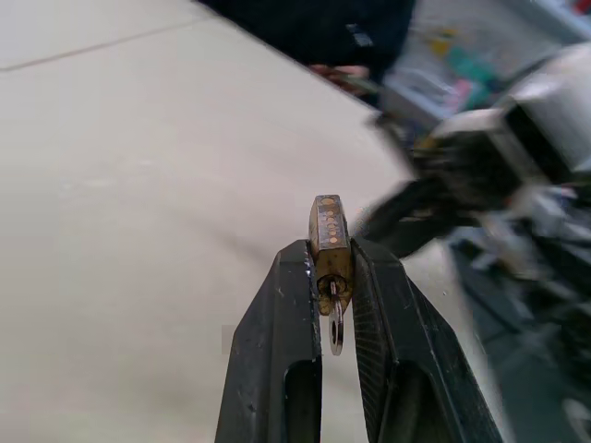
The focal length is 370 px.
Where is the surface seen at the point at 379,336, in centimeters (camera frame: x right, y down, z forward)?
(1.5, 2.0, 6.3)

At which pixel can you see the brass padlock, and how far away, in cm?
[330,247], 9.3 cm

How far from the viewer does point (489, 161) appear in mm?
157

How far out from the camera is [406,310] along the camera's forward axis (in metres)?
0.07

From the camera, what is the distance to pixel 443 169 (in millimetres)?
170

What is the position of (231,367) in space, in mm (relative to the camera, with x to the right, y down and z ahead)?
(-11, 24, 61)

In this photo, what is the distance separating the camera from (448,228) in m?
0.18

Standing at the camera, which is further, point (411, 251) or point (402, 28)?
point (402, 28)

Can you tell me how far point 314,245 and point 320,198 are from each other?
22 millimetres

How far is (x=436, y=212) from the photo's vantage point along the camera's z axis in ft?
0.59

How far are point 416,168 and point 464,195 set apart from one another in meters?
0.03

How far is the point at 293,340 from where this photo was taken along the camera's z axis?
6.1 centimetres

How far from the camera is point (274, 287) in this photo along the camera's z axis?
7.2 cm

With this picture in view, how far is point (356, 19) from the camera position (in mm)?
783

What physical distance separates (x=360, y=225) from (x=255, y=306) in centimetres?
11.2

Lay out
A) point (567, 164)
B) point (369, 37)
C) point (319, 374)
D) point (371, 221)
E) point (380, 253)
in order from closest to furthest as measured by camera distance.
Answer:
point (319, 374) < point (380, 253) < point (567, 164) < point (371, 221) < point (369, 37)

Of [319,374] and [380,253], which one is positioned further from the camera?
[380,253]

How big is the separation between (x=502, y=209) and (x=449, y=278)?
0.614ft
